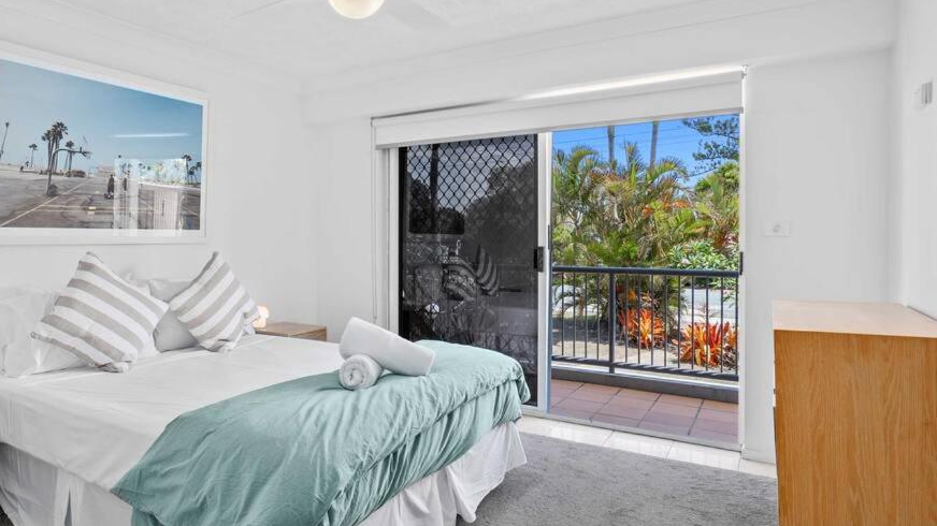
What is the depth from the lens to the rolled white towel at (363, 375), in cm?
241.0
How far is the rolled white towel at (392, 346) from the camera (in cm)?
253.9
